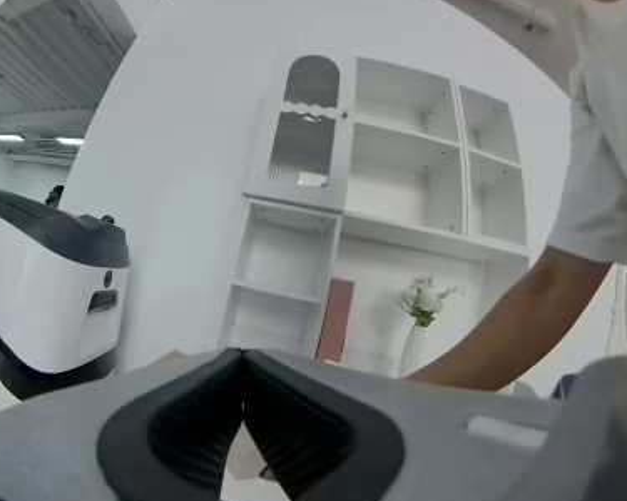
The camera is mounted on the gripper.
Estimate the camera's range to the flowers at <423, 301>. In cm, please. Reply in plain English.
Seen from the camera, the flowers at <423, 301> lies at a depth of 77.5cm.
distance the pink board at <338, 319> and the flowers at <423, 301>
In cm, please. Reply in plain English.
The segment joining the pink board at <338, 319> and the flowers at <423, 301> has a length of 27.8cm.
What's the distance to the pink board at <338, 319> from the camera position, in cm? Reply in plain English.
The pink board at <338, 319> sits 69.3cm from the camera.
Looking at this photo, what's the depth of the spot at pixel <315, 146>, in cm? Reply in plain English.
The range from the camera to the spot at pixel <315, 146> is 75.2cm.
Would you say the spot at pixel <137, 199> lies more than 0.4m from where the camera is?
Yes
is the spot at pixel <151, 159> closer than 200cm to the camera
Yes
